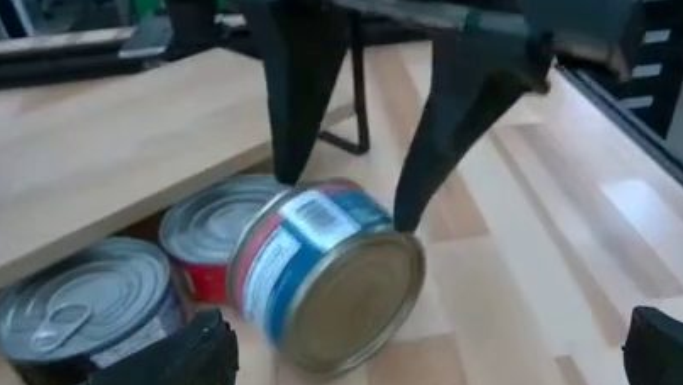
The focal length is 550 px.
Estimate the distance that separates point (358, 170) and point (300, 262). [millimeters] Around 207 mm, point to point.
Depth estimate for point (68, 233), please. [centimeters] The depth is 30.3 cm.
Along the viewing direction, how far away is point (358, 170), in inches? Around 16.5 in.
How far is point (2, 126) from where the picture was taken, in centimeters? Depth: 43.4 cm.
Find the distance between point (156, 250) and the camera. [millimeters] Depth: 304 mm.
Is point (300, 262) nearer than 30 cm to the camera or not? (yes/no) yes
